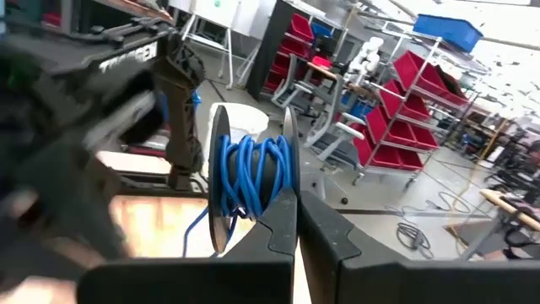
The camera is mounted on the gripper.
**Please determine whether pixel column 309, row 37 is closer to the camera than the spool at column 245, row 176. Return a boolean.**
false

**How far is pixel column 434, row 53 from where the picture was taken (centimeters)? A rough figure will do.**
280 centimeters

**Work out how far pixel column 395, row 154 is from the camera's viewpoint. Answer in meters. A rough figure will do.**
3.39 meters

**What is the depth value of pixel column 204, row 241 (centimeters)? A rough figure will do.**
60 centimeters

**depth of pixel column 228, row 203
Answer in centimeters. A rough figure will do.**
11 centimeters

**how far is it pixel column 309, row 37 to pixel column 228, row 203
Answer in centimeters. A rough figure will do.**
482 centimeters

